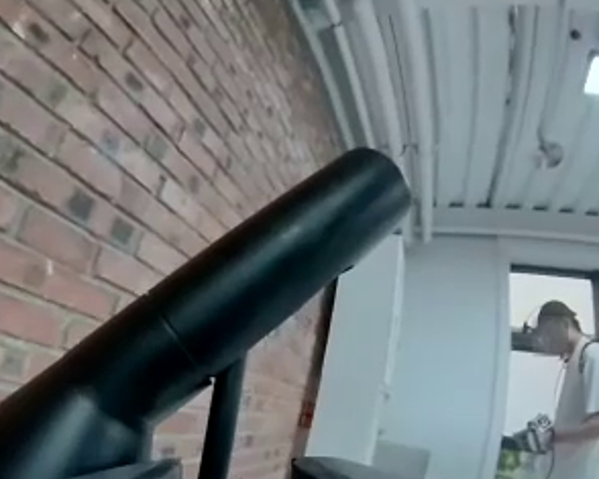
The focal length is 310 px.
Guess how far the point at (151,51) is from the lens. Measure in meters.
0.504 m
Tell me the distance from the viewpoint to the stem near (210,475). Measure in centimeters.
9.3 cm
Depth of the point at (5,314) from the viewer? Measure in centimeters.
25.4 cm
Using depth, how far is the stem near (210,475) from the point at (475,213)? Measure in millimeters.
2938 mm
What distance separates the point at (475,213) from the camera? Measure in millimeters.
2582 mm
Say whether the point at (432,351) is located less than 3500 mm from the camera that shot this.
yes
